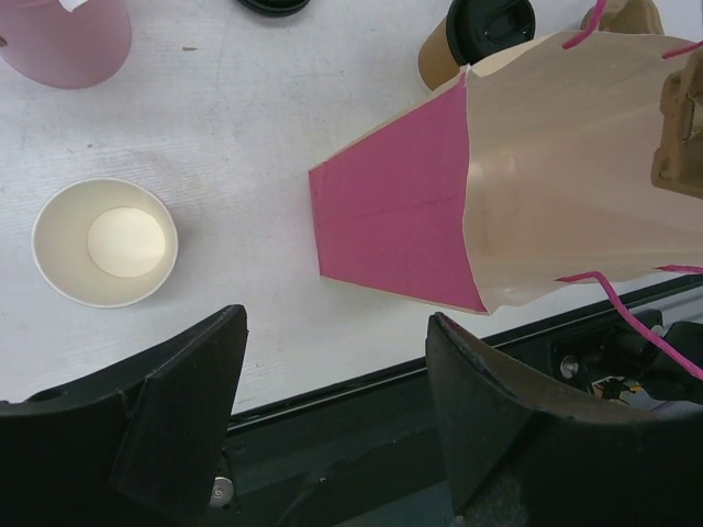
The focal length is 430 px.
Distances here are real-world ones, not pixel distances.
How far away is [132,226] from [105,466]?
1.112 ft

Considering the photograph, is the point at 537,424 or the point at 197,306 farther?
the point at 197,306

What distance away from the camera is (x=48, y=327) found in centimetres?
36.3

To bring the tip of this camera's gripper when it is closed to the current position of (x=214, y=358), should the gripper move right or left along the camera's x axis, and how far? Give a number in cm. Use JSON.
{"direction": "left", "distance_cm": 3.1}

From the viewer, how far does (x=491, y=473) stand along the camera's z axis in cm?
7.9

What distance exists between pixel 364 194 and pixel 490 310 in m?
0.144

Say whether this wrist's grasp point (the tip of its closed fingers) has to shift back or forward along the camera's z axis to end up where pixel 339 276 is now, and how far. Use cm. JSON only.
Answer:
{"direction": "forward", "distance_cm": 22.8}

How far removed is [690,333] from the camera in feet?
1.462

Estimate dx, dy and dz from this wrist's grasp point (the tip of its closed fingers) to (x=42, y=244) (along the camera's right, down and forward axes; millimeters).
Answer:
(-193, -33, 126)

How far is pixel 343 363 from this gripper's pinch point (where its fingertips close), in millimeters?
319

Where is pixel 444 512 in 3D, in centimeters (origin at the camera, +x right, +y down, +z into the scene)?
(11.5, 29.5, 51.7)

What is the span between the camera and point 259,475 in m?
0.432

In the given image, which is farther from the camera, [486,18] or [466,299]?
[486,18]

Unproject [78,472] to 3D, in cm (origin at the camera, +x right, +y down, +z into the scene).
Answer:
(-3.8, 2.9, 6.0)

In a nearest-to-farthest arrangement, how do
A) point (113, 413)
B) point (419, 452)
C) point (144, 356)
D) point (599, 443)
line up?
1. point (599, 443)
2. point (113, 413)
3. point (144, 356)
4. point (419, 452)

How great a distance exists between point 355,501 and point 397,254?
0.334 metres

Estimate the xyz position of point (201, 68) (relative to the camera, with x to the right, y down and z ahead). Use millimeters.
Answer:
(-135, -183, 392)

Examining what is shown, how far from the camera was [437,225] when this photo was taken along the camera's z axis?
218 mm

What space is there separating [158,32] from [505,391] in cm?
42.7

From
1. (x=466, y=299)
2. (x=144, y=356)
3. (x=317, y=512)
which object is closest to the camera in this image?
(x=144, y=356)

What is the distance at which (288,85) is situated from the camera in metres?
0.420

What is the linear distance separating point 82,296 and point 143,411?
0.253m

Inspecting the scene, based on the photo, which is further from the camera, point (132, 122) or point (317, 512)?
point (317, 512)

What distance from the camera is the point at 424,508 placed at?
50.6 cm

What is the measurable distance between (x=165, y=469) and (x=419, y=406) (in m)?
0.437

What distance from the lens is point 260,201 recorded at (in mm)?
417

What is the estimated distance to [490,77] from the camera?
0.204 metres
